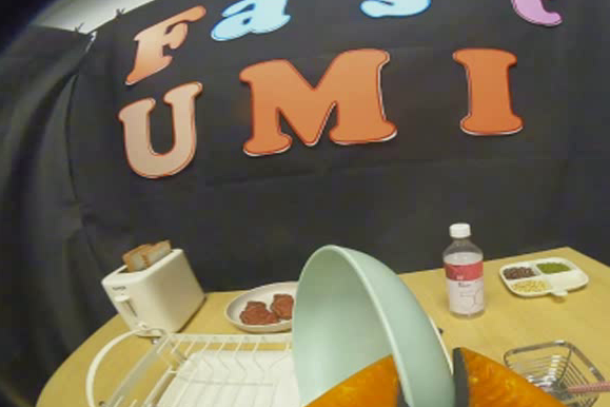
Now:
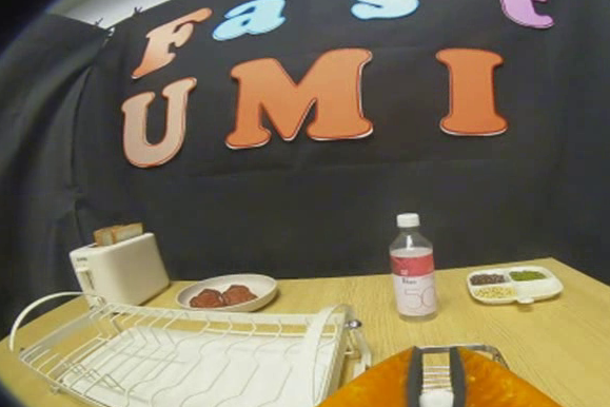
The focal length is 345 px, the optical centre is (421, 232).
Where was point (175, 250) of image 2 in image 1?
[200, 260]
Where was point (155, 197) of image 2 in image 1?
[170, 209]
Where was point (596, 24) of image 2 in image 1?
[602, 21]
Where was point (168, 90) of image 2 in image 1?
[170, 96]
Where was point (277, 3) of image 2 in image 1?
[279, 0]
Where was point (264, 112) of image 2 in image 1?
[283, 117]
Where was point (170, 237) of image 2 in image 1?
[193, 248]
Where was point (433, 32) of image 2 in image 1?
[447, 30]
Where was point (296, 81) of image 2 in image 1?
[313, 84]
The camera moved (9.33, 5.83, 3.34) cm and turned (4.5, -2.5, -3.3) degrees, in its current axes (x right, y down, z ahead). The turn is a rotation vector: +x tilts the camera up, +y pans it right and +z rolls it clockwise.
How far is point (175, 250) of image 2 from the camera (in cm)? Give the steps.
Match in image 1: (200, 260)
Lens distortion: too large to triangulate
Depth ~ 71.2 cm
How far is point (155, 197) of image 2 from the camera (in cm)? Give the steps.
Match in image 1: (170, 209)
Lens distortion: too large to triangulate
Depth ~ 68.6 cm
